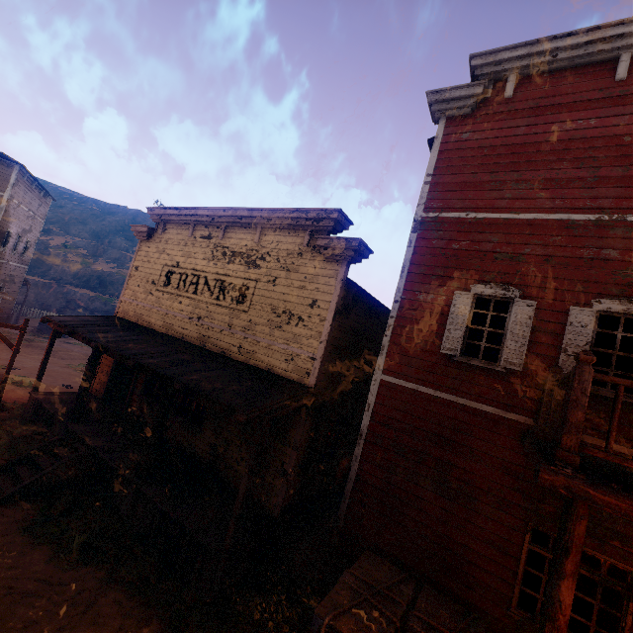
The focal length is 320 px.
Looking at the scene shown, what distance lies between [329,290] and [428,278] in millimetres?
2484

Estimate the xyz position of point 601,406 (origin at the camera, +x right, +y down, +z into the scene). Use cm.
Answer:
(484, 153, 536)

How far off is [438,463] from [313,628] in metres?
3.48

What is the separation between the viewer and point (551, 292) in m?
6.05

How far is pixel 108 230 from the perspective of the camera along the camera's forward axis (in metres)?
56.1

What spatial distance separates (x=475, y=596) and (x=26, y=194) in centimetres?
3123

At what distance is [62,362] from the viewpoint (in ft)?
65.2

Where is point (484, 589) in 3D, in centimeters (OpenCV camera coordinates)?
(297, 485, 561)

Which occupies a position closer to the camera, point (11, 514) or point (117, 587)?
point (117, 587)

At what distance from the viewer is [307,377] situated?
26.6 ft

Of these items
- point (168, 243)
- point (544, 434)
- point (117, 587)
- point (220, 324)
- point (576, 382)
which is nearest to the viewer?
point (576, 382)

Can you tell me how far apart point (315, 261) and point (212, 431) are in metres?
5.80

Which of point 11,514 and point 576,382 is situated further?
point 11,514

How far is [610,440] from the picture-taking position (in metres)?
2.97

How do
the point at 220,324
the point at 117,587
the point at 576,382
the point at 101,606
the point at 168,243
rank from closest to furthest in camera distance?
the point at 576,382
the point at 101,606
the point at 117,587
the point at 220,324
the point at 168,243

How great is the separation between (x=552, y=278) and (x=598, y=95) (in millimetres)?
3873

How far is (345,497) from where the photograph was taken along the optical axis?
23.3 ft

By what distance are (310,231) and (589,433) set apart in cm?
744

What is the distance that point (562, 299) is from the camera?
5.93 m

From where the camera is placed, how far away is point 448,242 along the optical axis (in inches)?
283

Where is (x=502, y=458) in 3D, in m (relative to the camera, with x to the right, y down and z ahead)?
(3.46, 2.63, 5.87)

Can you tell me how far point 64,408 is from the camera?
10.6 metres

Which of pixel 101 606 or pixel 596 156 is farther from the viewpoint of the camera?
pixel 596 156
